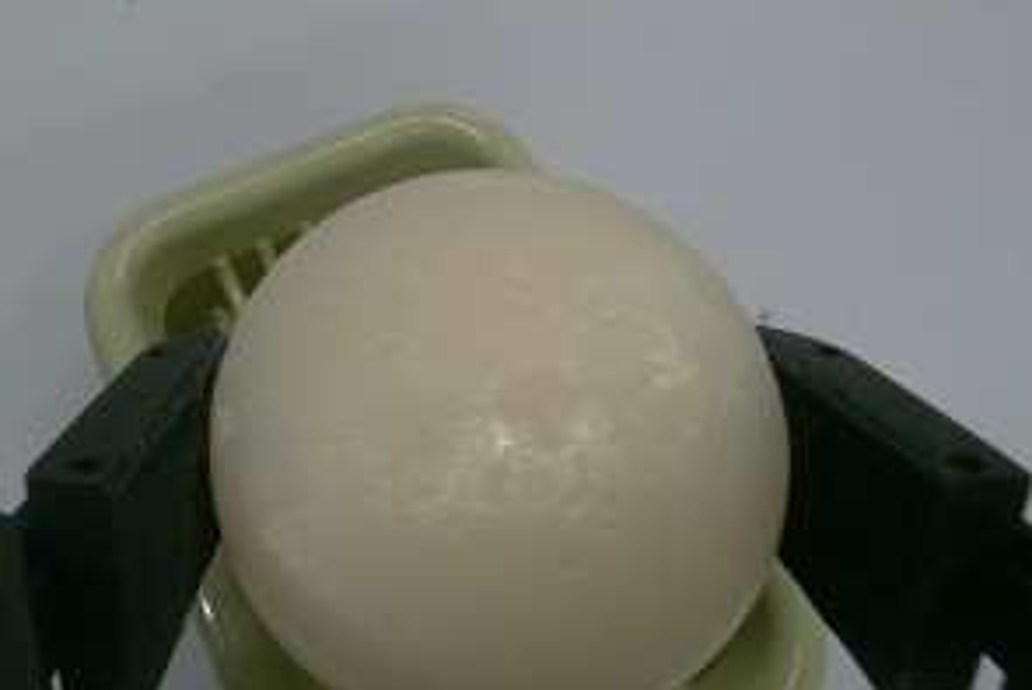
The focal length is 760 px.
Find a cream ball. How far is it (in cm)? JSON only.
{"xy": [502, 429], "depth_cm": 7.2}
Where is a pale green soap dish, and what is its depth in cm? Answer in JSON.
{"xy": [197, 246], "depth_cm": 13.9}
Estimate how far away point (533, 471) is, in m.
0.07
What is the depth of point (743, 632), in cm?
11.4
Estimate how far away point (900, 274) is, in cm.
17.2
